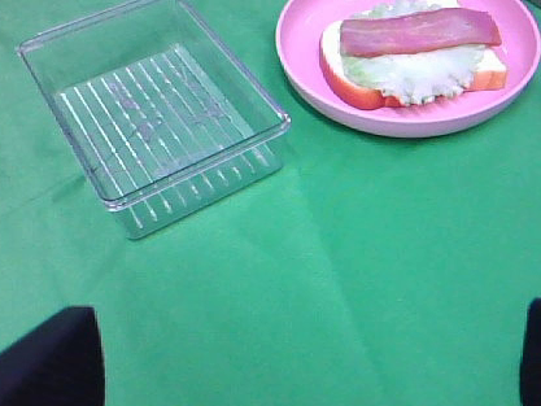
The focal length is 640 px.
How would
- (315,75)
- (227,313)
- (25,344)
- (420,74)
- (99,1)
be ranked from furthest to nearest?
(99,1) → (315,75) → (420,74) → (227,313) → (25,344)

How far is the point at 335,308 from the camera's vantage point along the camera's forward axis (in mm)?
395

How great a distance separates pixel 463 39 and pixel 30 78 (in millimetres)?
355

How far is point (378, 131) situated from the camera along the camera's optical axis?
46.0cm

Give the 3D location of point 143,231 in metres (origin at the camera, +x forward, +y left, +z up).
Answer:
(0.431, 0.084, -0.019)

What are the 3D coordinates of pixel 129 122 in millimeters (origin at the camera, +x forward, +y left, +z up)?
(505, 110, 63)

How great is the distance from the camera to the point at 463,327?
1.249 feet

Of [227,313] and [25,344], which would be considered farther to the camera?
[227,313]

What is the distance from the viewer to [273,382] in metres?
0.370

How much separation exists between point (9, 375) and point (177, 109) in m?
0.430

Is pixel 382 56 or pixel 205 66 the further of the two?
pixel 205 66

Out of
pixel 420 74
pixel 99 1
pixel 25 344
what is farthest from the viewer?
pixel 99 1

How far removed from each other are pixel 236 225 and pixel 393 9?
0.236 meters

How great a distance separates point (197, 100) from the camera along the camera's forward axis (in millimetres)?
515

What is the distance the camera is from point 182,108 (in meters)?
0.511

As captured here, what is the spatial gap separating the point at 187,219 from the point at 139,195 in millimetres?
53

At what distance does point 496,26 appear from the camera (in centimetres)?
50.0

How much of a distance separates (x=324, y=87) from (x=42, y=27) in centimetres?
26.7

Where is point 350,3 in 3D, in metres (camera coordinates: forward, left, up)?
(0.565, -0.072, 0.179)

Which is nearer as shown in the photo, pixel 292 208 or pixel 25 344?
pixel 25 344

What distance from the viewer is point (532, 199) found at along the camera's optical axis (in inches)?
17.08

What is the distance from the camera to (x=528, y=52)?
490 mm

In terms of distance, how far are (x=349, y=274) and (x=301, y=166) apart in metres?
0.096
